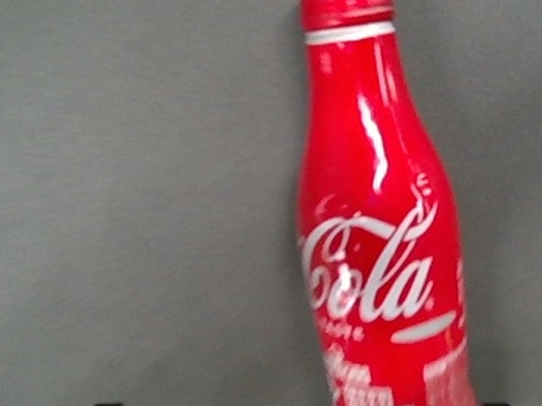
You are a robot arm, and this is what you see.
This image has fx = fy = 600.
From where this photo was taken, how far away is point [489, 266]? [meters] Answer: 0.223
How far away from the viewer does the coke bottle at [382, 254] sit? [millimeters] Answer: 167
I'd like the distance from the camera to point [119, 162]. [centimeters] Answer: 21.9
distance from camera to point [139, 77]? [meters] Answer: 0.211
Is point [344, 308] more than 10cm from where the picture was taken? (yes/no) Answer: yes
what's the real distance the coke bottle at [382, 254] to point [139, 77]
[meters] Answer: 0.105
